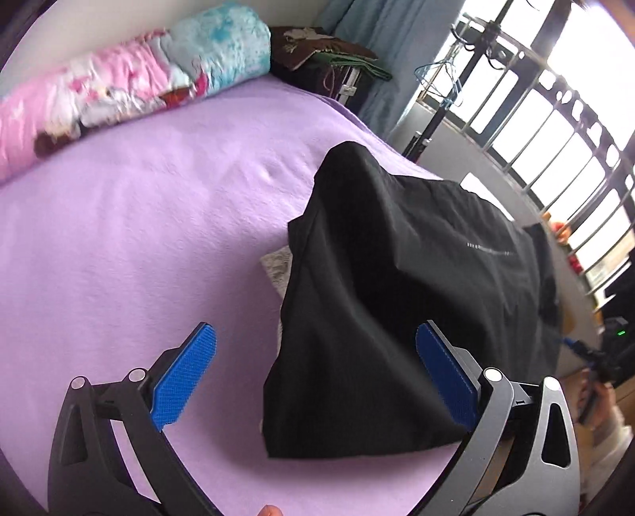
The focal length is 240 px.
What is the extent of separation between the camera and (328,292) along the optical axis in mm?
216

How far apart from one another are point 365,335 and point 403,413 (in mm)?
88

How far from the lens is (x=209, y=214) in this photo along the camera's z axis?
14.78 inches

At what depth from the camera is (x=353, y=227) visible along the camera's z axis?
0.247 m

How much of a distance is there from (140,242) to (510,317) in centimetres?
53.6

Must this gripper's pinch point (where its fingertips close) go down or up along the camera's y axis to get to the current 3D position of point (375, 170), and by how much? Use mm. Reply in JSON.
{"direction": "up", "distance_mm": 137}

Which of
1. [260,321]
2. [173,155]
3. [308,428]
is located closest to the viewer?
[308,428]

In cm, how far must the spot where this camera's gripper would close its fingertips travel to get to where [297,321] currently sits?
7.1

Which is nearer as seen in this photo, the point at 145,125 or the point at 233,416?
the point at 233,416

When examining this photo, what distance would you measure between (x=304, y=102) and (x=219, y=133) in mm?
323

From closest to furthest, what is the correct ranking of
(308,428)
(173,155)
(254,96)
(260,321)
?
(308,428)
(260,321)
(173,155)
(254,96)

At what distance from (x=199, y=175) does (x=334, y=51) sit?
69.3cm

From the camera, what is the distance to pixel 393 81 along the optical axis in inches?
31.24

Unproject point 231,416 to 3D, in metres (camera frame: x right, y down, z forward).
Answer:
(-0.096, 0.181, 0.228)

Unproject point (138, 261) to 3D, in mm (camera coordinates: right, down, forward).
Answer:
(-259, 4, 293)

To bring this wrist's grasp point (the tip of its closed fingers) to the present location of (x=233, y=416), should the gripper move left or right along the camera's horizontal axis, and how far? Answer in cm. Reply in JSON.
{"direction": "left", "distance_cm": 9.3}

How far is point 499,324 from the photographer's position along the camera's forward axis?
22.2 centimetres

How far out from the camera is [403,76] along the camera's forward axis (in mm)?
754

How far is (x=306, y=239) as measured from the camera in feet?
0.788

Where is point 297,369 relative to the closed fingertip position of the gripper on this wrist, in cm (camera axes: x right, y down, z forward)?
(-1.4, 5.4, 5.3)

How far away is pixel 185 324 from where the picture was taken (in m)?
0.276

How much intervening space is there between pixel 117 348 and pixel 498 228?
580mm

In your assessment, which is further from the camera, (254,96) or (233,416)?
(254,96)

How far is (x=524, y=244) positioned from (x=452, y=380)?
42.8 centimetres

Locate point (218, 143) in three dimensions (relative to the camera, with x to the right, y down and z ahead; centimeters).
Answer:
(-21.4, -25.9, 47.3)

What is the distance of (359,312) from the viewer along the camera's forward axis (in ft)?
0.744

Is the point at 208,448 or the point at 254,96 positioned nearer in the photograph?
the point at 208,448
